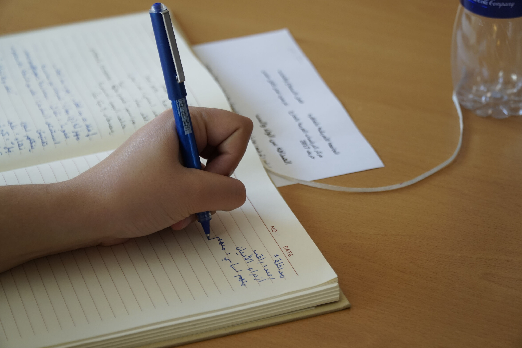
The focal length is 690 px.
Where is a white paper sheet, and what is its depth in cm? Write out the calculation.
Pixel: (288, 107)
Edges: (223, 40), (350, 171)
Span in pixels = sqrt((350 - 223)^2 + (171 - 40)^2) = 182 px
Actual span: about 15.2 cm
Distance = focal length * actual span / span in pixels = 690 * 15.2 / 182 = 57.6 cm
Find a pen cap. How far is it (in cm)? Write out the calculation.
Pixel: (165, 54)
Edges: (154, 4), (176, 99)
Span in pixels = sqrt((176 - 154)^2 + (99 - 4)^2) = 98 px
Actual span: about 5.7 cm
Distance = focal length * actual span / span in pixels = 690 * 5.7 / 98 = 40.1 cm
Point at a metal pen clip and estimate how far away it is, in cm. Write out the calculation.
Pixel: (173, 46)
Edges: (164, 9), (181, 82)
Span in pixels = sqrt((181 - 164)^2 + (82 - 9)^2) = 75 px
Actual span: about 4.3 cm
Distance = focal length * actual span / span in pixels = 690 * 4.3 / 75 = 39.6 cm
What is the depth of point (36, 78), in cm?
60.4
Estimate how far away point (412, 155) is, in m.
0.524
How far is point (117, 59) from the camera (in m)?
0.631
